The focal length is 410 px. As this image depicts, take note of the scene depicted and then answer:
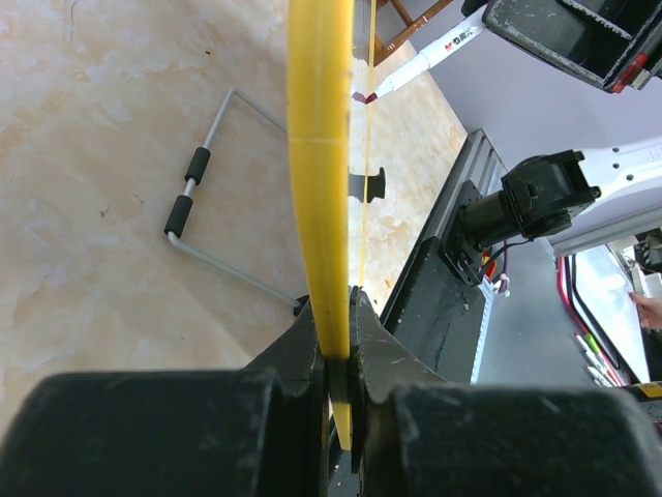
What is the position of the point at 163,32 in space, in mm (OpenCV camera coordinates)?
(-127, -159, 294)

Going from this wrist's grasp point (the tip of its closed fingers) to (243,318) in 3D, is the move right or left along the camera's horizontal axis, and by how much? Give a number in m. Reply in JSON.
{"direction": "left", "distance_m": 0.060}

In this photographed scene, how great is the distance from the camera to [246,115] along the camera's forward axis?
1.067ft

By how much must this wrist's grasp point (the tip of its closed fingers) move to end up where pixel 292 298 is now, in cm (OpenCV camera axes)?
(-3.2, 1.6, 14.0)

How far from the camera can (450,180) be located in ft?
1.942

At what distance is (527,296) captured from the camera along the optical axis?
64.5cm

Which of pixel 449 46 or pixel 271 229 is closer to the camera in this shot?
pixel 449 46

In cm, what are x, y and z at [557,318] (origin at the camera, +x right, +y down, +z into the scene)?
(39.2, 12.3, 71.1)

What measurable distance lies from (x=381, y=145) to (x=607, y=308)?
78.8 centimetres

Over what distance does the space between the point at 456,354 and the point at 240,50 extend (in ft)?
1.182

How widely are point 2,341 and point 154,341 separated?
6.4cm

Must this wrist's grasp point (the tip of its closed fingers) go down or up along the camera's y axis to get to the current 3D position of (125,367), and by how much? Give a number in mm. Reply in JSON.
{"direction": "down", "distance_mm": 40}

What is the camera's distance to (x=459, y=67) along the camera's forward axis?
710 mm

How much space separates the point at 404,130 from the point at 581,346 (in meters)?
0.544

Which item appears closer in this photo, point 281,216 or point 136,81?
point 136,81

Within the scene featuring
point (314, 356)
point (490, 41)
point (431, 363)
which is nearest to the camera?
point (314, 356)

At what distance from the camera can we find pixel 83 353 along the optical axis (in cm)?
18.9

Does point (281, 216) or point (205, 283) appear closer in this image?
point (205, 283)

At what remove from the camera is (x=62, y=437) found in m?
0.031

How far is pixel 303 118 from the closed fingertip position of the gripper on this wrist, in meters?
0.102

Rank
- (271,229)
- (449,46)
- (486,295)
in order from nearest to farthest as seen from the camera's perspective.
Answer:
1. (449,46)
2. (271,229)
3. (486,295)

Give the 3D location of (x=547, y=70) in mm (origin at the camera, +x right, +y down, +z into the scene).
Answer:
(353, -297, 667)

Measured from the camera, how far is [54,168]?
20.8 cm

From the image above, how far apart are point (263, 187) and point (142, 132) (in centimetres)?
9.2

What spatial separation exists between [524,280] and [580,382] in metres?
0.204

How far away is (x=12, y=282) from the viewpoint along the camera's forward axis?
0.180 meters

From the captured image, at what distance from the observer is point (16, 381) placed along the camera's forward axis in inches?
6.65
